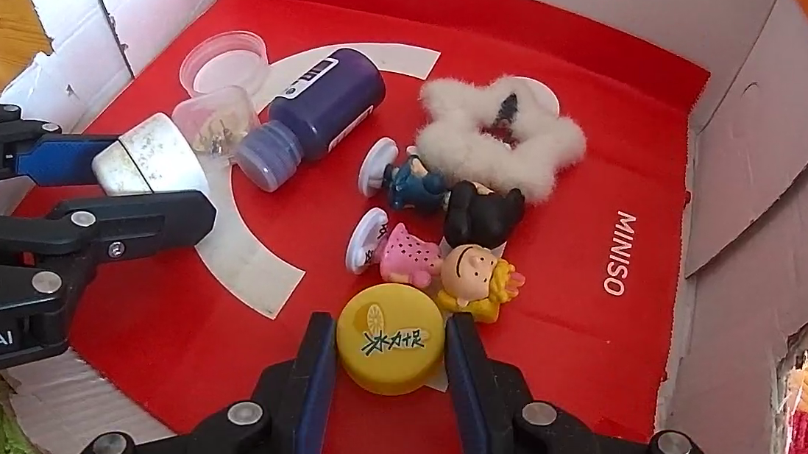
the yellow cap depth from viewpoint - 11.5 cm
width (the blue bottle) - 2.6 cm
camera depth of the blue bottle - 15.2 cm
